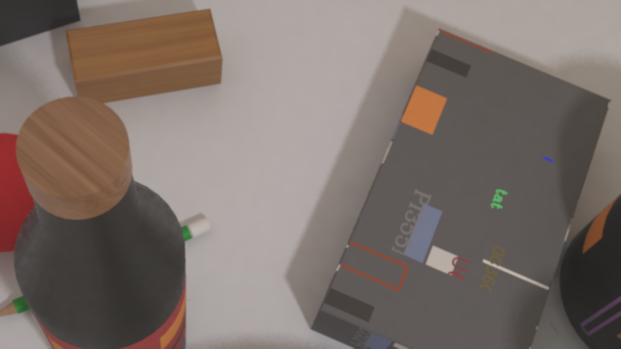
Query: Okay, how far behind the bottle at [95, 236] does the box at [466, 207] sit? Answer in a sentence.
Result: That's about 0.191 m.
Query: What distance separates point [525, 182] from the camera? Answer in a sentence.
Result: That's 0.495 m.
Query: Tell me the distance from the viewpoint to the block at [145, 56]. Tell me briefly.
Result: Close to 0.508 m.
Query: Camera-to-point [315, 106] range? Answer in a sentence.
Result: It's about 0.542 m away.
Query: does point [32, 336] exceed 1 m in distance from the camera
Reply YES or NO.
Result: NO
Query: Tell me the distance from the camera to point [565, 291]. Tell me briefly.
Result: 0.504 m or so.
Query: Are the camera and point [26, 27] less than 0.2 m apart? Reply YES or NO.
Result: NO
